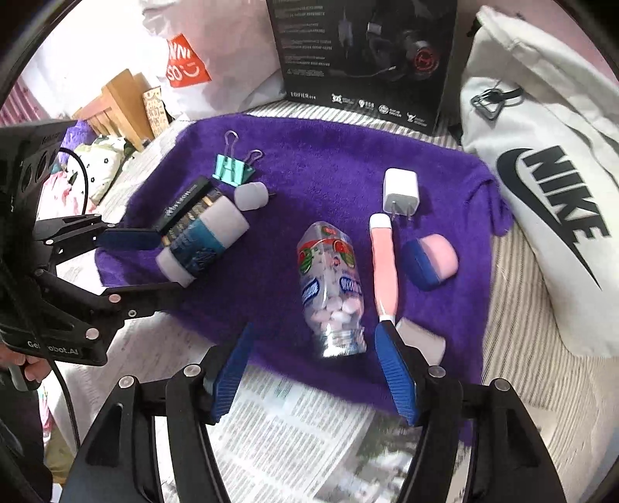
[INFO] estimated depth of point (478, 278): 0.13 m
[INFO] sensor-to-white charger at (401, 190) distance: 0.16 m
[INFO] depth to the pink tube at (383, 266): 0.16 m
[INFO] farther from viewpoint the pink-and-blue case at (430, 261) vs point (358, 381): the pink-and-blue case at (430, 261)
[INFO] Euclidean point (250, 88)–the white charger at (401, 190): 0.26 m
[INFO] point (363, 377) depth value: 0.14 m
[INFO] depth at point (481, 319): 0.11 m
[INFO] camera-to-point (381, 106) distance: 0.23 m
